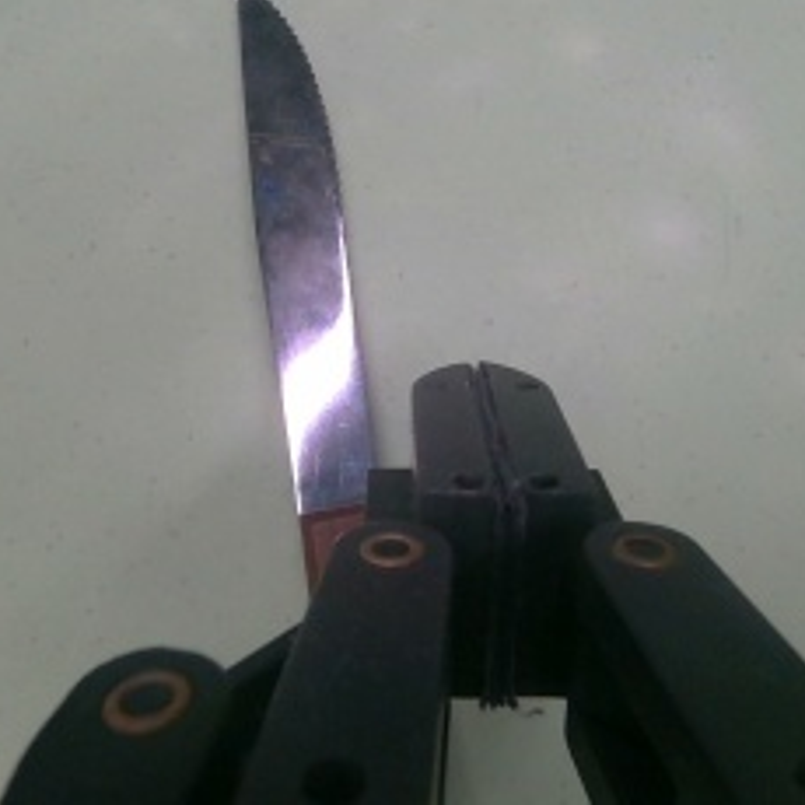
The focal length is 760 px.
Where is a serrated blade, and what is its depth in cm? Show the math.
Location: (309, 299)
Opposite edges: (263, 287), (349, 275)
Apparent size = sqrt((349 - 263)**2 + (287 - 275)**2) = 87 px
True size ~ 1.5 cm
Distance from the camera = focal length * true size / apparent size = 760 * 1.5 / 87 = 13.1 cm
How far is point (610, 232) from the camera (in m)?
0.137
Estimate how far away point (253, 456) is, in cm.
12.2
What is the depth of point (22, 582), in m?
0.115
